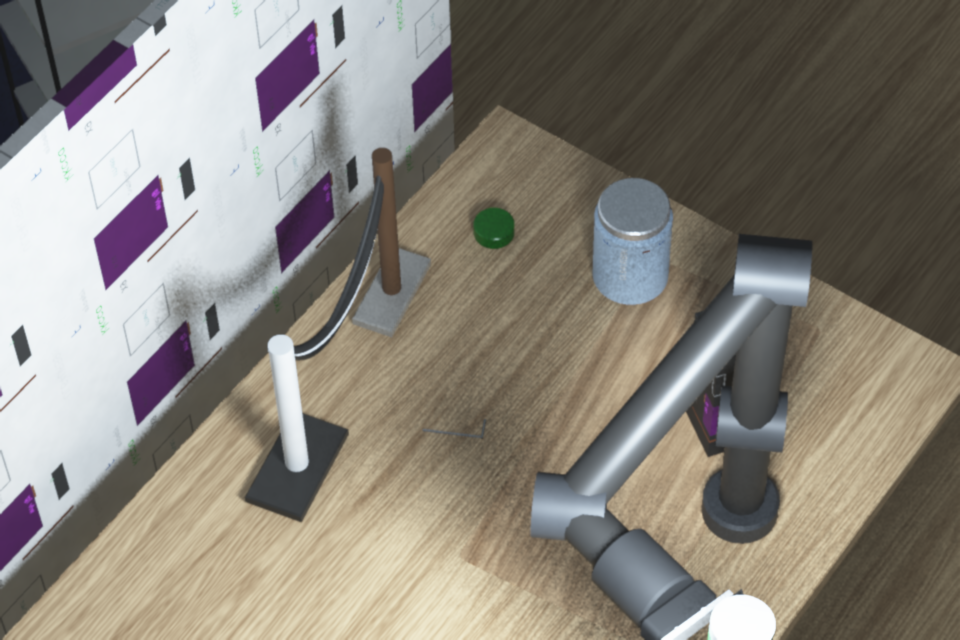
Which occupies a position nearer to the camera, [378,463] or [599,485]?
[599,485]

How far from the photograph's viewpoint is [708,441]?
9.309 feet

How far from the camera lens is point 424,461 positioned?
2865 millimetres

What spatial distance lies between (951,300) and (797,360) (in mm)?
906

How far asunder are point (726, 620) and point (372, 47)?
96.5cm

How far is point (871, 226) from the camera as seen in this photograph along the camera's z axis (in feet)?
12.65

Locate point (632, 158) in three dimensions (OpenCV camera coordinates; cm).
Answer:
(23.7, -25.1, 393.9)

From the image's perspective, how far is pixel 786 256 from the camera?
7.835ft

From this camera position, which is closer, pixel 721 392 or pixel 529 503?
pixel 721 392

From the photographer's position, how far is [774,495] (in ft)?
9.16

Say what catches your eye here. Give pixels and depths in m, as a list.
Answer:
- cylinder [494,228]: 3.028 m

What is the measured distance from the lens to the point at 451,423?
2894mm

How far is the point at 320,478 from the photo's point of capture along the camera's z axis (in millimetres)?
2838

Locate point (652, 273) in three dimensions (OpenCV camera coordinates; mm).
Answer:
(200, -54, 2938)

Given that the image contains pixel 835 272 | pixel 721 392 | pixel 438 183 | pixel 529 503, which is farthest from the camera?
pixel 835 272

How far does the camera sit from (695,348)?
7.928 ft

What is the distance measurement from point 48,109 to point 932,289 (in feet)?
5.62

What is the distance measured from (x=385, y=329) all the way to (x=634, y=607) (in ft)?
2.19
